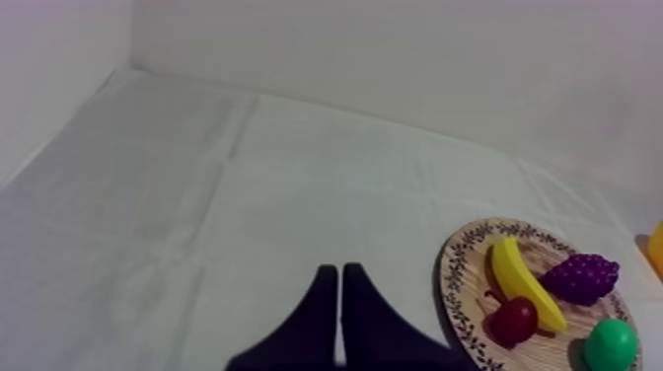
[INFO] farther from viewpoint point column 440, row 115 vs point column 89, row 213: point column 440, row 115
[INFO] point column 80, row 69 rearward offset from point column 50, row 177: 10 cm
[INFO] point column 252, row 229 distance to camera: 39 cm
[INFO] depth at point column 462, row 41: 62 cm
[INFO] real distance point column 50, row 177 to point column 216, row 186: 21 cm
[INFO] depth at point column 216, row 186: 43 cm
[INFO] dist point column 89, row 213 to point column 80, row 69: 27 cm
